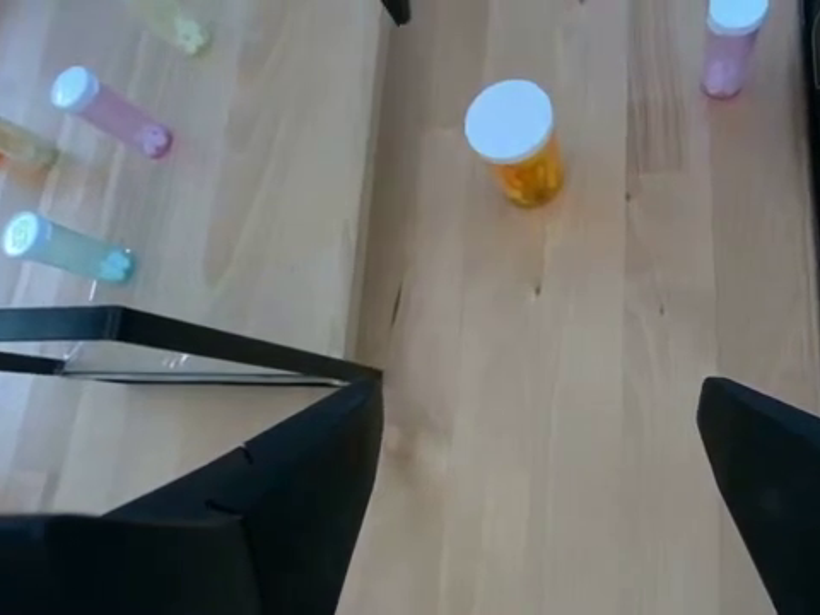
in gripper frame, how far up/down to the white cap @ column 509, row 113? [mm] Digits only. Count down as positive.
-55

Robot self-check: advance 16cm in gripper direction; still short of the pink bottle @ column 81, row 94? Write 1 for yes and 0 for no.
1

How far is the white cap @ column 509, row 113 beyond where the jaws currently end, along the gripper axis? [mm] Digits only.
202

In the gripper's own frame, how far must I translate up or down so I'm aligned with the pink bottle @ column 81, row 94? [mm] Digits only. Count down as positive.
-66

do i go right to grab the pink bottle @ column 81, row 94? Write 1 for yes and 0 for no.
0

